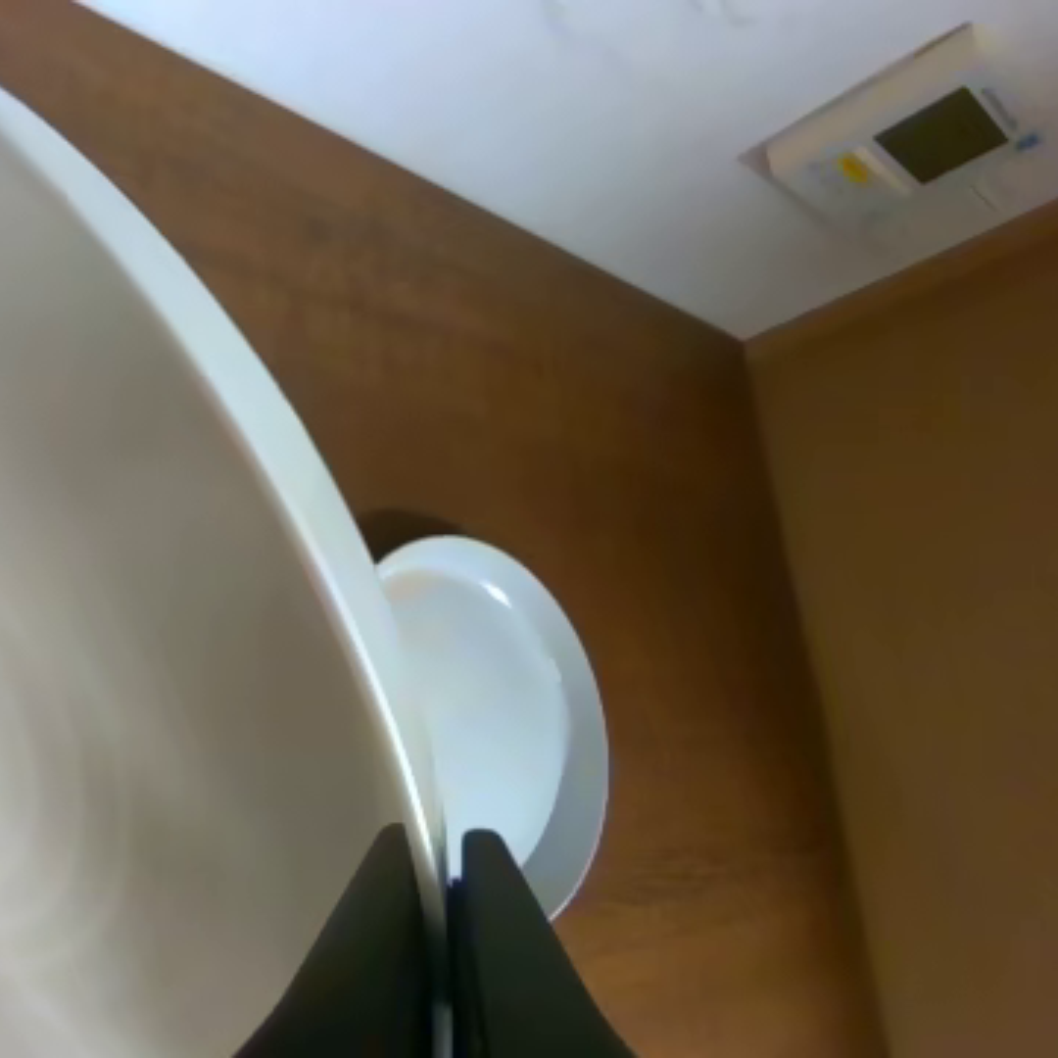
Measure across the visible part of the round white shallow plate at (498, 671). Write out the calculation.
Physical span ≈ 18.3 cm
Edges: (466, 539), (555, 913)
Span in pixels = √((555 − 466)² + (913 − 539)²) = 384 px
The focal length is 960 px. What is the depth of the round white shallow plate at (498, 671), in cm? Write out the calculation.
Distance = focal length × physical span ÷ span in pixels = 960 × 18.3 ÷ 384 = 45.8 cm
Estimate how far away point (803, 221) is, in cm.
66.5
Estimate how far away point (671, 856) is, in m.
0.554
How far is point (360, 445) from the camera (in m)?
0.474
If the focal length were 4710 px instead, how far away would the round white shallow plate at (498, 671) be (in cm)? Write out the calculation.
Distance = focal length × physical span ÷ span in pixels = 4710 × 18.3 ÷ 384 = 224.5 cm
